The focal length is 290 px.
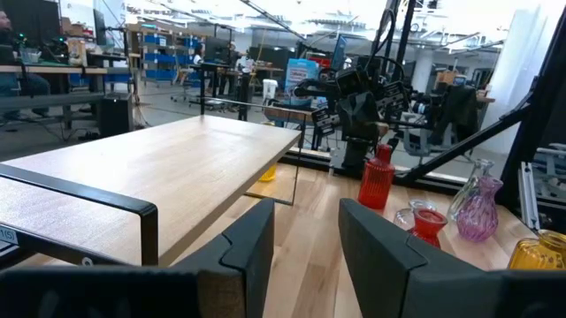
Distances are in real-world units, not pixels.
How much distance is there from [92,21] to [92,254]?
4469mm

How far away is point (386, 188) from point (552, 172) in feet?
12.187

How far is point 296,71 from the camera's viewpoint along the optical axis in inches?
73.66

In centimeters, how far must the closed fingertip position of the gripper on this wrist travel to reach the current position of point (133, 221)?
13.1

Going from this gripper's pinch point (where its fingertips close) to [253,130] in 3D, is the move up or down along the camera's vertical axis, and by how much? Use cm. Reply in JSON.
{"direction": "up", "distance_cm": 7.1}

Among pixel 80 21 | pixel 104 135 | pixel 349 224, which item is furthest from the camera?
pixel 80 21

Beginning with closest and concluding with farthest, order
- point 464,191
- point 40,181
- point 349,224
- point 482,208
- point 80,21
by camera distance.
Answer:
point 349,224
point 40,181
point 482,208
point 464,191
point 80,21

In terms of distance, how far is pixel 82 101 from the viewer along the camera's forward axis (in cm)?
281.6

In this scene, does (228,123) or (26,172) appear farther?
(228,123)

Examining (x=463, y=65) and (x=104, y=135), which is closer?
(x=104, y=135)

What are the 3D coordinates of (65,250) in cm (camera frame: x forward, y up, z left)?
(15.4, -4.8, 11.9)

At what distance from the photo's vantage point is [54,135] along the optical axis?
300.9cm

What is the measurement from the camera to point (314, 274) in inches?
14.71

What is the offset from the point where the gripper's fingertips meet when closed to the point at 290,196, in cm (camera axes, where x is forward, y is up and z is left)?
(48.4, -5.3, -0.2)

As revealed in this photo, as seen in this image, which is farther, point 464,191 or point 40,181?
point 464,191

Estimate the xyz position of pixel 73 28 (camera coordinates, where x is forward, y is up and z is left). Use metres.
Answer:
(3.287, 1.545, 2.447)

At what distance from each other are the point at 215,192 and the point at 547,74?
73.2 cm

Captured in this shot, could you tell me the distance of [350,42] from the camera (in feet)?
14.648

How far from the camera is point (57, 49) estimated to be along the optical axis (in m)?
2.687

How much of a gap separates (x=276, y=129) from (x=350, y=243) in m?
0.423

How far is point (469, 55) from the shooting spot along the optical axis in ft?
14.493

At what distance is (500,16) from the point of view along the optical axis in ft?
13.826

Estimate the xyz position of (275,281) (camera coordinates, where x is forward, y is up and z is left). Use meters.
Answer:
(0.353, -0.148, 0.011)

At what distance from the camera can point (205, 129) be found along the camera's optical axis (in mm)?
445

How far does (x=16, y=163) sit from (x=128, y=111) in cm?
313.9

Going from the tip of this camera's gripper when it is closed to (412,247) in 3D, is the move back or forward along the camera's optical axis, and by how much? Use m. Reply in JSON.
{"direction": "back", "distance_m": 0.042}

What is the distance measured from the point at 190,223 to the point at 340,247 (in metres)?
0.304
